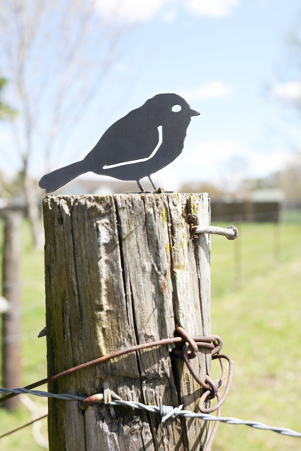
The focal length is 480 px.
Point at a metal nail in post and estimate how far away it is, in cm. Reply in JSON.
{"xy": [217, 231], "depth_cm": 38.0}
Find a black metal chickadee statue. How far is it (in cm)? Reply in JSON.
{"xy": [133, 144], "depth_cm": 41.8}
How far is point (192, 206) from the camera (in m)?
0.37
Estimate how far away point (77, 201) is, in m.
0.35
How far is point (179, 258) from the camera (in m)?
0.36
